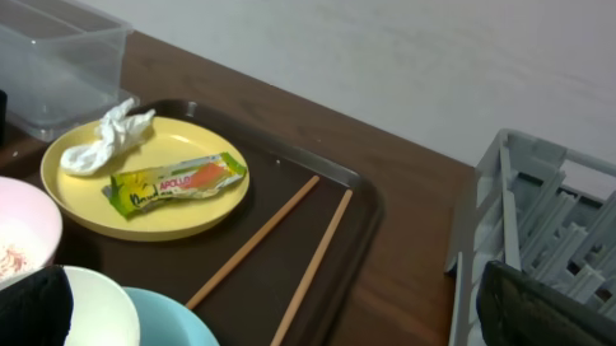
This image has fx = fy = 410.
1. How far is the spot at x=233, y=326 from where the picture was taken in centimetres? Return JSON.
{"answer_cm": 27.9}
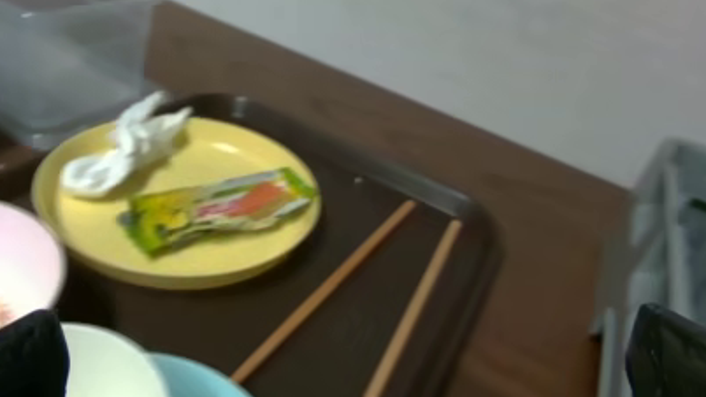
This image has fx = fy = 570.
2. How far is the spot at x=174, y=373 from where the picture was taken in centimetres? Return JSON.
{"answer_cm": 22.6}
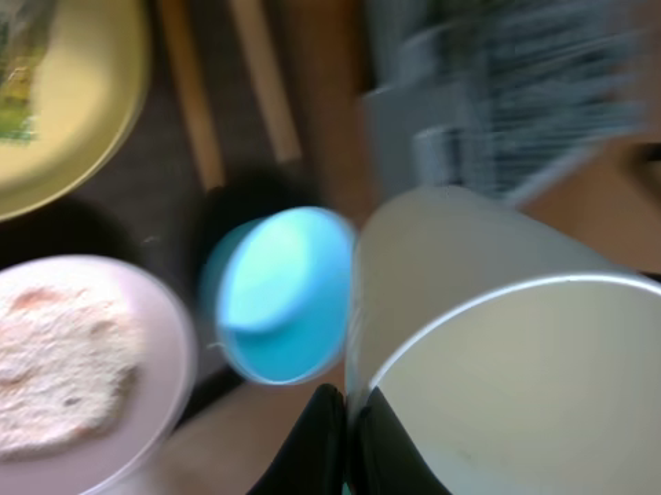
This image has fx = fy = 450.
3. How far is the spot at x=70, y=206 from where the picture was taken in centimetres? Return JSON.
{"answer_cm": 24.2}
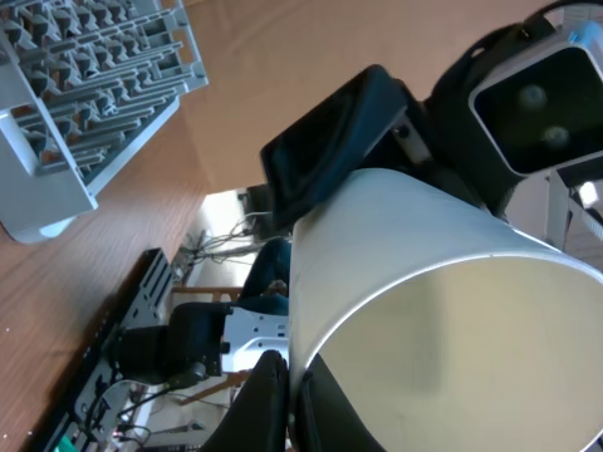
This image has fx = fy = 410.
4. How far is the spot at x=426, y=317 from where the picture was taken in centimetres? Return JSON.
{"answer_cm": 14.4}
